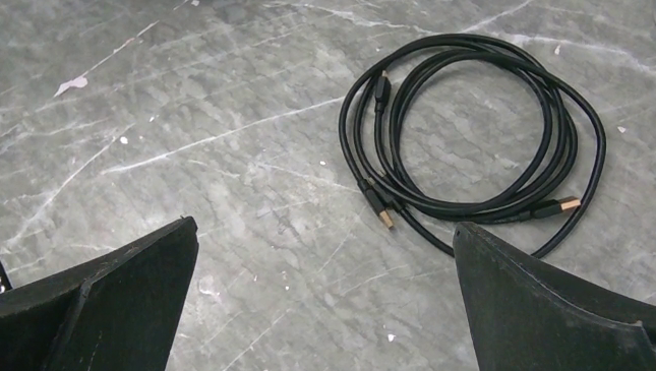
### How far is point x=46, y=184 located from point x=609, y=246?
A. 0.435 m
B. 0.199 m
A

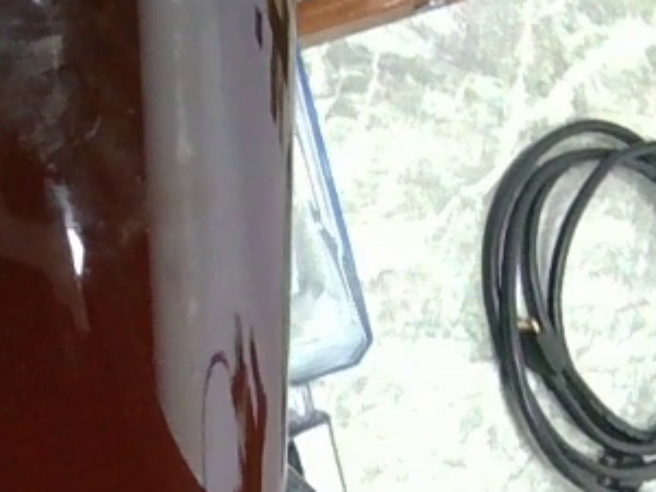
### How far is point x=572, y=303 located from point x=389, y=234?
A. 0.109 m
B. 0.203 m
A

